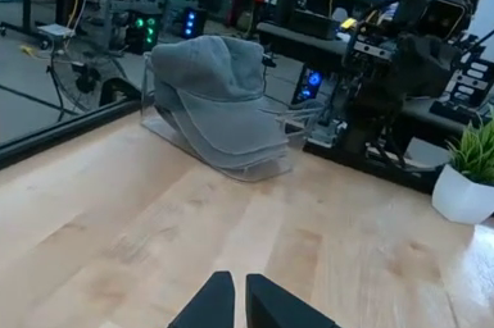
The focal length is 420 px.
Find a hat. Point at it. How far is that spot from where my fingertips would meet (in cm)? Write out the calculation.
Where the fingertips would meet: pixel (233, 285), depth ≈ 11.0 cm
Hat: pixel (209, 65), depth ≈ 55.8 cm
Ahead = object depth - fingertip depth = 55.8 - 11.0 = 44.8 cm
Right of the fingertips ≈ 1.0 cm
Down from the fingertips ≈ -21.6 cm
Distance = sqrt(ahead^2 + right^2 + down^2) = sqrt(44.8^2 + 1.0^2 + (-21.6)^2) = 49.7 cm
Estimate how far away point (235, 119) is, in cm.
57.3
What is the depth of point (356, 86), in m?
0.668
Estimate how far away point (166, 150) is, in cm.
60.1
